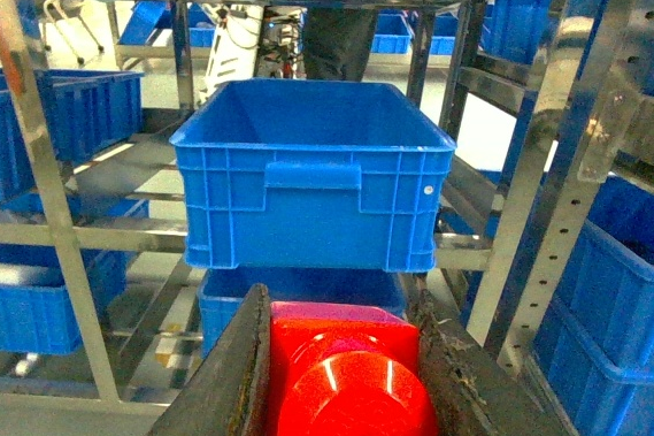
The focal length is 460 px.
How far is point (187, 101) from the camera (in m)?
1.315
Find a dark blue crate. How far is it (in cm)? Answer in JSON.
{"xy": [307, 173], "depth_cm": 50.0}
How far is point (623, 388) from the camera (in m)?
0.706
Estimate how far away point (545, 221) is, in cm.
69.4
